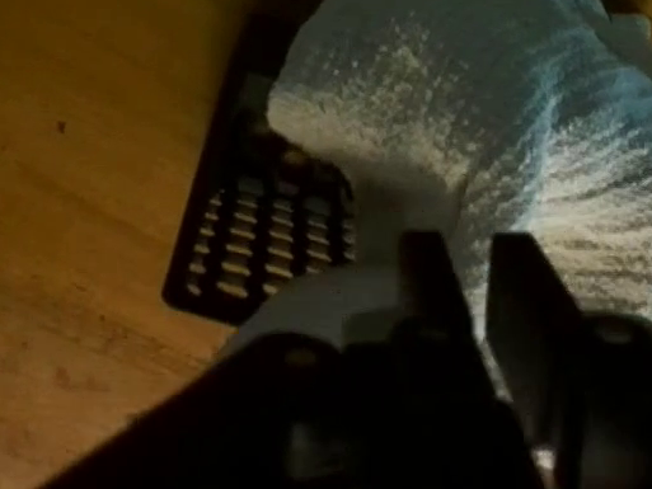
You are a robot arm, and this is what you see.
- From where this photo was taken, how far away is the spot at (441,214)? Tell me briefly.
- From the viewpoint of this photo, the spot at (441,214) is 24.4 cm away.
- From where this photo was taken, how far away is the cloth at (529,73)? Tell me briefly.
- From the viewpoint of this photo, the cloth at (529,73) is 24.1 cm away.
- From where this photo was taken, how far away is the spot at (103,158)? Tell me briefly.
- From the viewpoint of this photo, the spot at (103,158) is 40.7 cm away.
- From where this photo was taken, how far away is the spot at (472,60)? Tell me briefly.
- From the viewpoint of this photo, the spot at (472,60) is 24.2 cm away.
